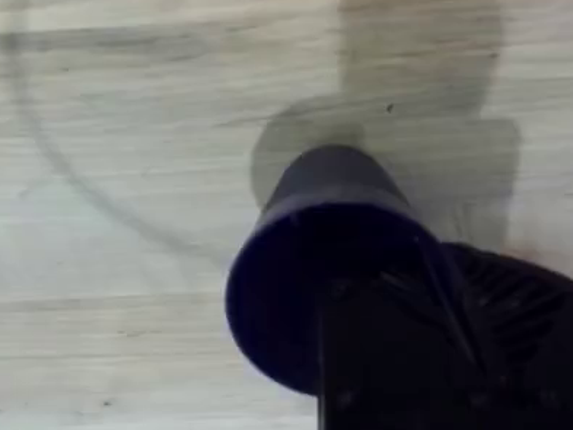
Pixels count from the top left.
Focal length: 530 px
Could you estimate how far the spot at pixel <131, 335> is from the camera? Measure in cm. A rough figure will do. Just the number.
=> 31
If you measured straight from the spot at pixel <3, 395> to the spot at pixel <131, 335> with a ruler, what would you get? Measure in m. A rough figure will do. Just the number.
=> 0.09
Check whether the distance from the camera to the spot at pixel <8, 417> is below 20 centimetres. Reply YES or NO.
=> NO
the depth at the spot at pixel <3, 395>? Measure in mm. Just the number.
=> 328
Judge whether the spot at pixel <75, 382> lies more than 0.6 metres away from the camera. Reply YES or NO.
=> NO
